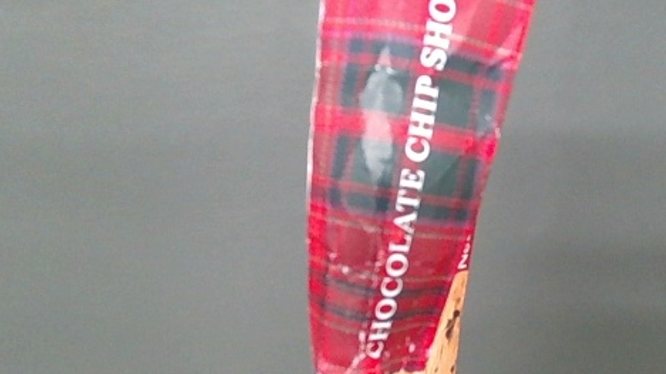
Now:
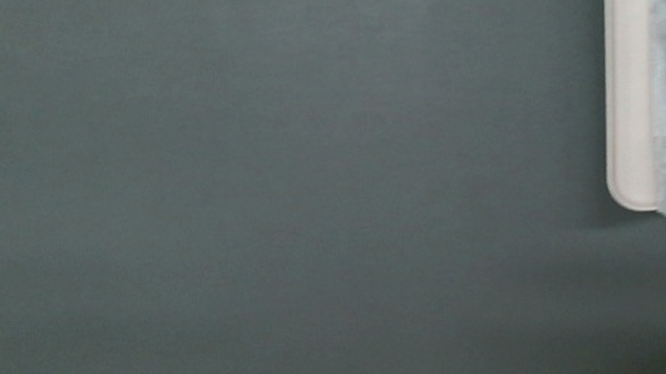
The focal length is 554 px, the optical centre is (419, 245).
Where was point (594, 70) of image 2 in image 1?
out of view
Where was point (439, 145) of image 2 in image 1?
[563, 178]
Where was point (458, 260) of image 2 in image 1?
[577, 304]
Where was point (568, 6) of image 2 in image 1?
out of view
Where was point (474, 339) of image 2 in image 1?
out of view
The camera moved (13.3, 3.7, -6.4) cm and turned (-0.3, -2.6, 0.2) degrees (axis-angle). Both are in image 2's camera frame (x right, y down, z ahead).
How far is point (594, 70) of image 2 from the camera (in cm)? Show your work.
In image 1: out of view, so can't triangulate
Depth by eye: about 52.0 cm
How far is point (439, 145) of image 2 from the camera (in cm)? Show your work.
In image 1: (563, 178)
Lens distortion: small
Corrected for the turn = (563, 178) rotated by (0.3, 2.6, -0.2) degrees = (590, 174)
Parallax in x = 590 - 439 = 151 px
Pixels from centre = 590 - 419 = 171 px
Depth = (focal length * move right - pixels from centre * move ahead) / parallax = (554 * 13.3 - 171 * (-6.4)) / 151 = (7368.2 - (-1094.4)) / 151 = 8462.6 / 151 = 56.0 cm
